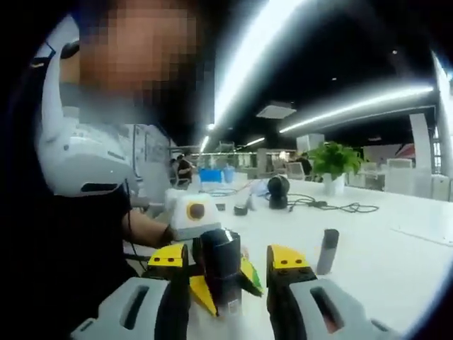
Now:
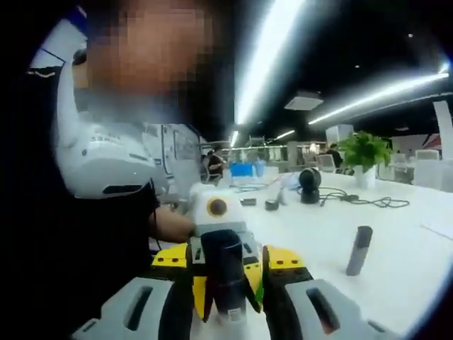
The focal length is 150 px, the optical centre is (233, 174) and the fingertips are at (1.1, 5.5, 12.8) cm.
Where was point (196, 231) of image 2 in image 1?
[174, 235]
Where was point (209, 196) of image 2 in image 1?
[188, 200]
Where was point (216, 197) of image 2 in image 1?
[194, 201]
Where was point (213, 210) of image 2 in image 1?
[192, 214]
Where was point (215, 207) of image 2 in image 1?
[194, 211]
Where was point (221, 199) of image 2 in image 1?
[200, 203]
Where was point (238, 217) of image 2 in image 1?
[215, 220]
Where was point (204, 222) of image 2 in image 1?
[184, 225]
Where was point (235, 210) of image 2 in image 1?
[212, 213]
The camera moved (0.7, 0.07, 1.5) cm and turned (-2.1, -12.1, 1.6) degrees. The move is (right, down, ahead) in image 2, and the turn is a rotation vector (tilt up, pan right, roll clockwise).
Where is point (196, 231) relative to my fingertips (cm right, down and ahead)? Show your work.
Same point in image 1: (174, 235)
Lens distortion: too large to triangulate
Estimated depth ≈ 20.3 cm
Right of the camera ≈ -5.4 cm
Down from the camera ≈ 8.2 cm
Offset = (right, down, depth) - fingertips = (-5.4, 8.2, 20.3) - (1.1, 5.5, 12.8) = (-6.5, 2.7, 7.5) cm
Is that point where the fingertips would close? no
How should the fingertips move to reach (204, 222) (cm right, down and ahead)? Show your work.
Same point in image 1: (184, 225)
Lens distortion: too large to triangulate
Estimated depth ≈ 20.1 cm
Right of the camera ≈ -4.0 cm
Down from the camera ≈ 6.7 cm
Offset = (right, down, depth) - fingertips = (-4.0, 6.7, 20.1) - (1.1, 5.5, 12.8) = (-5.1, 1.2, 7.3) cm
Is that point where the fingertips would close? no
